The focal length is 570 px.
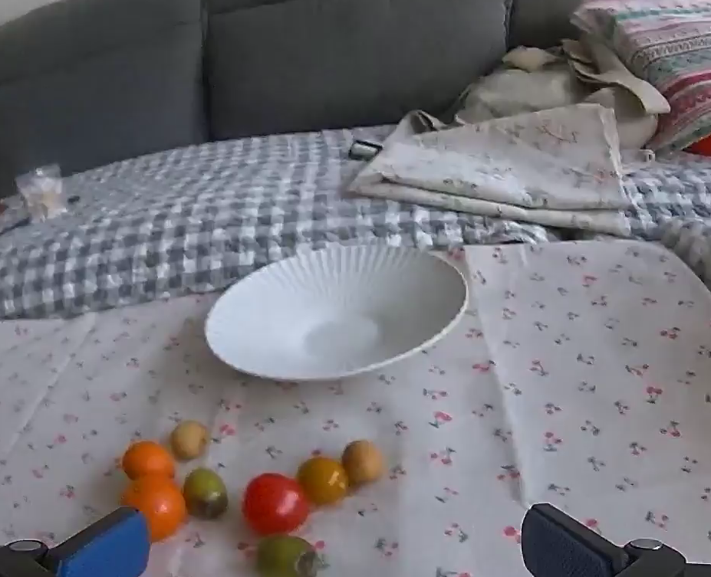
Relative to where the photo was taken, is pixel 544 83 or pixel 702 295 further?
pixel 544 83

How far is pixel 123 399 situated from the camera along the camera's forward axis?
1.502 ft

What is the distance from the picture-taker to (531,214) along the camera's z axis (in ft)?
1.904

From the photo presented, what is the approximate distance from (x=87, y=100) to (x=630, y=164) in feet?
3.333

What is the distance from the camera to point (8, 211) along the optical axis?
998 mm

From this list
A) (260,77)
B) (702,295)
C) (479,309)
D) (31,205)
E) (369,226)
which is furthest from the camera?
(260,77)

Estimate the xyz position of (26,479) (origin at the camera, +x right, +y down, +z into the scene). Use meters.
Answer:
(-0.260, 0.142, 0.378)

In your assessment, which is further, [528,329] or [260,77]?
[260,77]

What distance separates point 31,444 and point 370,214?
406mm

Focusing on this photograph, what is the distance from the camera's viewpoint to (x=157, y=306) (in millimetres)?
593

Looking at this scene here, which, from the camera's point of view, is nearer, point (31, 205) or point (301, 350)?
point (301, 350)

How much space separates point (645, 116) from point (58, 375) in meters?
0.744

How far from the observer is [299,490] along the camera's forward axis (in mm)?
310

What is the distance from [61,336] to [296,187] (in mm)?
328

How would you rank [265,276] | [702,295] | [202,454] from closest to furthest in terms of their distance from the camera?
[202,454] → [702,295] → [265,276]

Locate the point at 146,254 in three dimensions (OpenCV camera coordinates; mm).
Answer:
(-234, -43, 616)

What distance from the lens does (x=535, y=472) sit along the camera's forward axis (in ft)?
1.063

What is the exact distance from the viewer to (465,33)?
3.167 feet

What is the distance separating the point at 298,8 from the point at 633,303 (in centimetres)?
85.9

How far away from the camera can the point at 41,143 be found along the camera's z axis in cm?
108.2

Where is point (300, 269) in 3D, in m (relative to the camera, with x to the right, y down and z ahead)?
(-0.053, -0.019, 0.551)

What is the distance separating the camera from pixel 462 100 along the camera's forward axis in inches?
36.94

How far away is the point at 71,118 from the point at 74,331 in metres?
0.699
